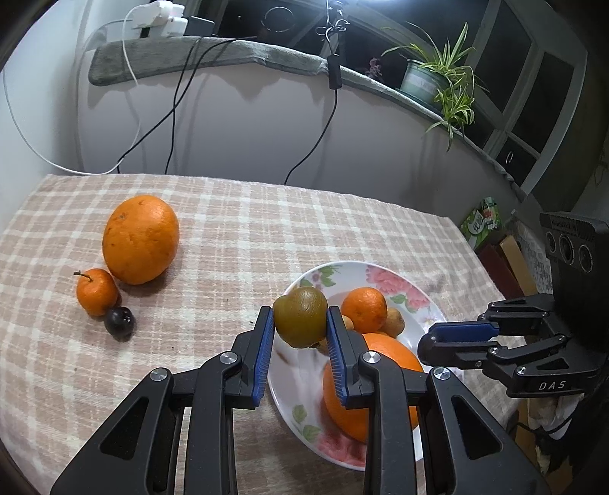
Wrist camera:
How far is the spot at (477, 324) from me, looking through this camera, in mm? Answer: 133 mm
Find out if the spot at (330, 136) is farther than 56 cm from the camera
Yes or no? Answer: No
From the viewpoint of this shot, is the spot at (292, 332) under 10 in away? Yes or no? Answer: Yes
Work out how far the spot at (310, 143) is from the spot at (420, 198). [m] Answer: 0.386 m
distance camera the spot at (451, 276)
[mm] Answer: 307 mm
